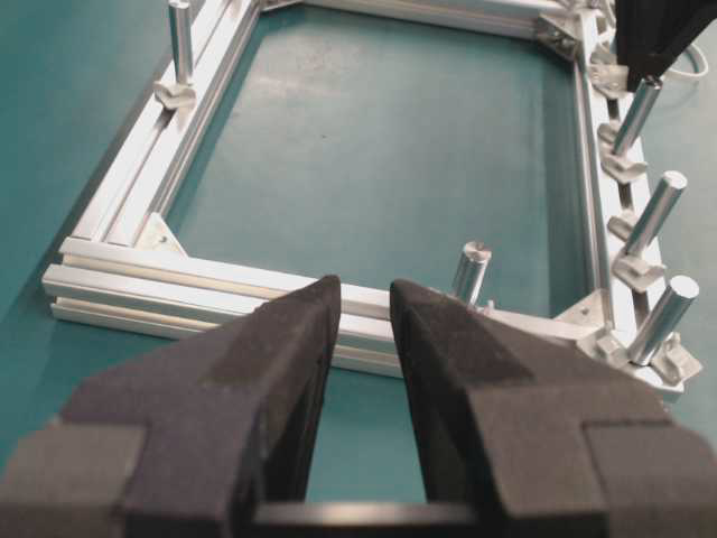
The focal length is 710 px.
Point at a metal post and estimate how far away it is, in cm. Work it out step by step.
Pixel: (683, 290)
Opposite edges: (651, 313), (673, 328)
Apparent span = √((673 - 651)² + (328 - 313)²) = 27 px
Physical span ≈ 1.1 cm
Depth = focal length × physical span / apparent span = 710 × 1.1 / 27 = 28.9 cm
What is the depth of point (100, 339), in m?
0.355
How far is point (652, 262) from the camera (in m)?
0.375
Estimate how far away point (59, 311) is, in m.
0.354
